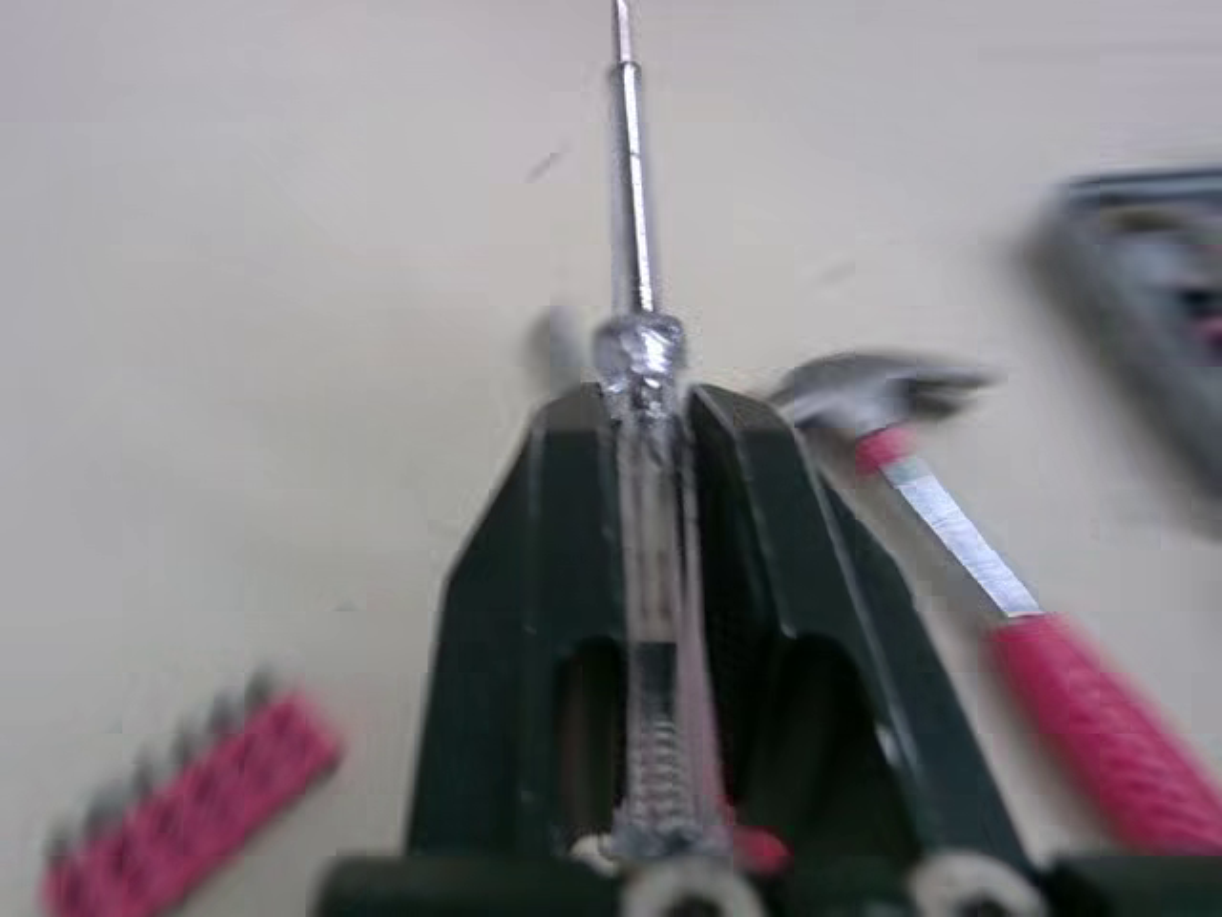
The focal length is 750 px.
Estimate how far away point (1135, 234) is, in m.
0.231
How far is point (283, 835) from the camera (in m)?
0.131
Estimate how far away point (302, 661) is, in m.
0.148
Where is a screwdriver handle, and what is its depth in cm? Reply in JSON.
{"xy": [1148, 784], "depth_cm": 13.3}
